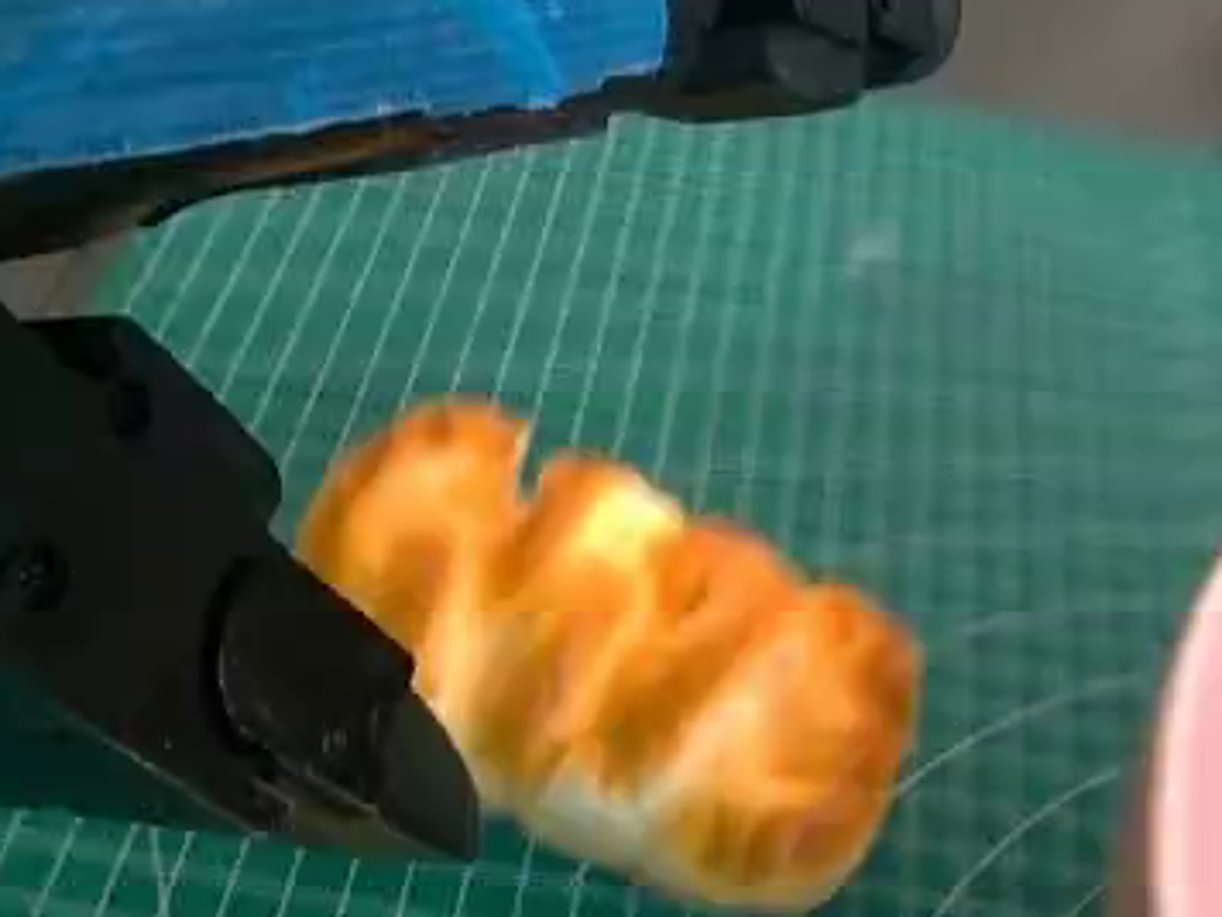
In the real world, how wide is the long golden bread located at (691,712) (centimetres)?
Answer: That'd be about 5.8 centimetres.
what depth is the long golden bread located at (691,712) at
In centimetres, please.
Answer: It's roughly 21.3 centimetres from the lens.
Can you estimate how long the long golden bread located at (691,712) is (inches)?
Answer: Estimated 4.3 inches.
